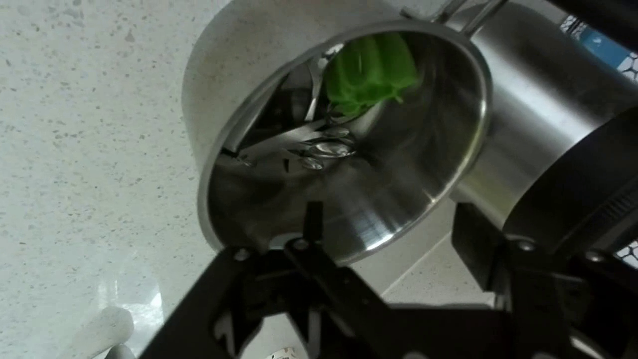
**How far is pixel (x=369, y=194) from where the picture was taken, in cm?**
~29 cm

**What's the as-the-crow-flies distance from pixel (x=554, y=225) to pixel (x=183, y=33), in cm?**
~24 cm

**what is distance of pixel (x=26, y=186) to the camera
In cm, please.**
~23 cm

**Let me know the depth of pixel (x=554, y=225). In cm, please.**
~21 cm

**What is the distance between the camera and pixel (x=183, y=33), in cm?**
~21 cm

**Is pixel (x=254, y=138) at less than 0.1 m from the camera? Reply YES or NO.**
NO

